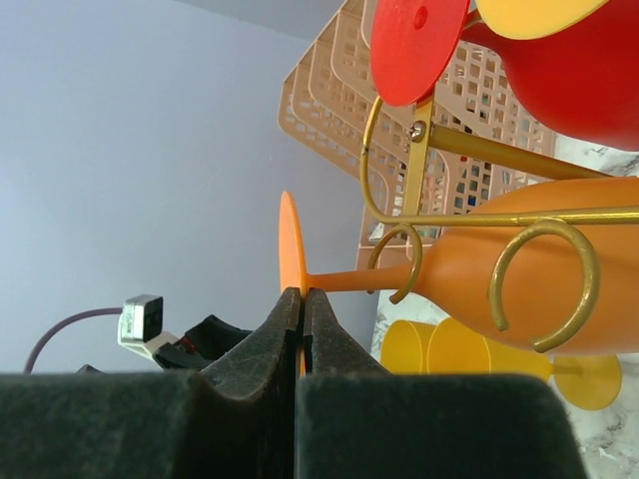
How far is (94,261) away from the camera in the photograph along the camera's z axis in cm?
73.3

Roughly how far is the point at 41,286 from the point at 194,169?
0.317 metres

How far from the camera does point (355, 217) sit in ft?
2.927

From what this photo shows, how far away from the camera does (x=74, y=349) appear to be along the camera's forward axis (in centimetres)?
72.4

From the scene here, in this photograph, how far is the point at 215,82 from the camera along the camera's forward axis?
0.799 meters

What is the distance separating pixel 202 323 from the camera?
49.2cm

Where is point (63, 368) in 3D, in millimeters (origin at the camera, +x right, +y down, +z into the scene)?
(-428, 216, 720)

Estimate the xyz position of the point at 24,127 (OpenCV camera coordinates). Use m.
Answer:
(-0.477, -0.182, 0.699)

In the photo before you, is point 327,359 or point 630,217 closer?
point 327,359

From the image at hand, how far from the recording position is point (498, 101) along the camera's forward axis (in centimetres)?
50.9

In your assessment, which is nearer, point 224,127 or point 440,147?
point 440,147

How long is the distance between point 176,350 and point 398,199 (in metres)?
0.462

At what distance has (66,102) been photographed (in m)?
0.719

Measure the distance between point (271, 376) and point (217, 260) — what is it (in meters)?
0.747

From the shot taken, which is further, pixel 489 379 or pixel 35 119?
pixel 35 119

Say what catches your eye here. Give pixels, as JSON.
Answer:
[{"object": "red glass", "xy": [597, 80]}, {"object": "curled hook", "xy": [396, 261]}]

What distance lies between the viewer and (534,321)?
161mm

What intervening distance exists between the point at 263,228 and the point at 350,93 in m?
0.327
